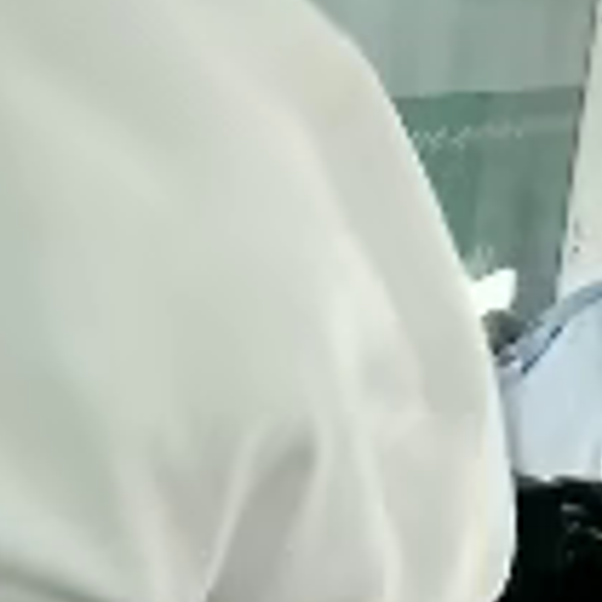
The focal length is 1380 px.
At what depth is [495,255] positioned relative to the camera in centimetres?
69.8

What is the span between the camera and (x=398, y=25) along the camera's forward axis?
531 millimetres

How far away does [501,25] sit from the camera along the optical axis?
648mm

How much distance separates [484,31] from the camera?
0.627m

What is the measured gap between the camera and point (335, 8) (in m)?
0.474

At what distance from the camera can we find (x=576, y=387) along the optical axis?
28.23 inches

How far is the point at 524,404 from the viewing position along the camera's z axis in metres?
0.672

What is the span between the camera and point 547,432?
2.285 feet
